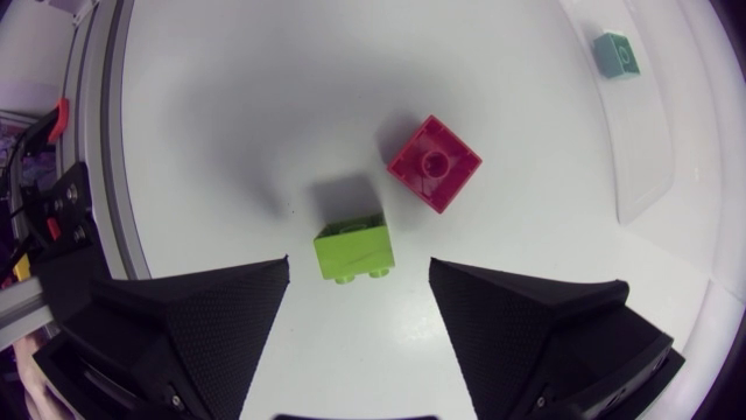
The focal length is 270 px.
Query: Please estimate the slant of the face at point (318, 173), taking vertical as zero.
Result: 90 degrees
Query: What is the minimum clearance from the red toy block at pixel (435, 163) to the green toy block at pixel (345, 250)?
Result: 0.7 in
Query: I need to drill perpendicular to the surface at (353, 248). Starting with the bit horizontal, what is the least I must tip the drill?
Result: 89 degrees
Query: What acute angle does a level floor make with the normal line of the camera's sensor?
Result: 81 degrees
